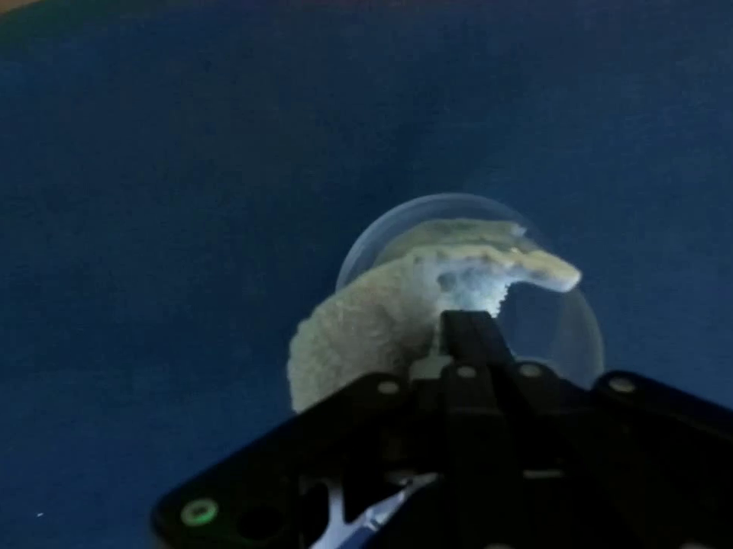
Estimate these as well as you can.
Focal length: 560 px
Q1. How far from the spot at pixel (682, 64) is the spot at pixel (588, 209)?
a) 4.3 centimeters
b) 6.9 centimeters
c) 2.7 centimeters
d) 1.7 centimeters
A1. b

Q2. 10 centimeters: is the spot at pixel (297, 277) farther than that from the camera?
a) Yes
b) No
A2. a

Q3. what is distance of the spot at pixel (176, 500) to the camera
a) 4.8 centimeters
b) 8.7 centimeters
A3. b

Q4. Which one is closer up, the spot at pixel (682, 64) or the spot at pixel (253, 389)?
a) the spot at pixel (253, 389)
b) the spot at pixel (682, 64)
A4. b

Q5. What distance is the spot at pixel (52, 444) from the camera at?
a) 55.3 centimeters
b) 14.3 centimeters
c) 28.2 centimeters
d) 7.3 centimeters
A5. c

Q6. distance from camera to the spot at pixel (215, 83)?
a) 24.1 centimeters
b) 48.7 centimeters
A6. a

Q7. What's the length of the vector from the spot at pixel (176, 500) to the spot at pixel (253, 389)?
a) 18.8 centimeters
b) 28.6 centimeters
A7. a

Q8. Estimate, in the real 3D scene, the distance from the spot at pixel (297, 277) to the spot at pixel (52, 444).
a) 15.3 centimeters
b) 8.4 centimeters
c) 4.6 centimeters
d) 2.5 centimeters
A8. a

